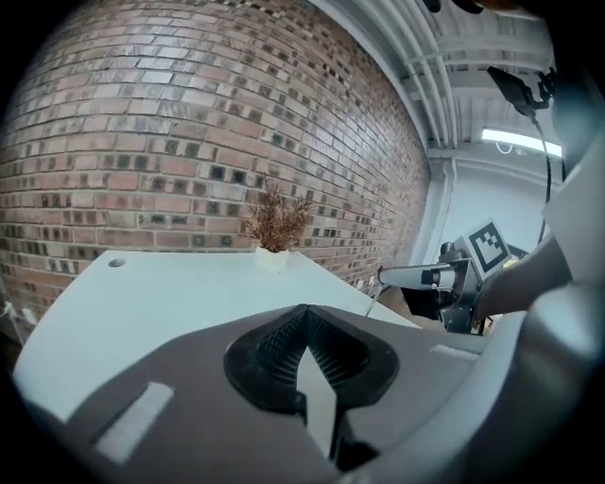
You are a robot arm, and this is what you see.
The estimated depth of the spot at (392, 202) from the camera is 1260 mm.
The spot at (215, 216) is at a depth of 448 mm.
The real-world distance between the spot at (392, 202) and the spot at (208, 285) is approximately 1539 mm.
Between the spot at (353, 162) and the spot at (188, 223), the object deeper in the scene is the spot at (353, 162).
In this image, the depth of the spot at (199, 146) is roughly 349 mm.
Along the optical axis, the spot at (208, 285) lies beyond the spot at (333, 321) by 224 mm.
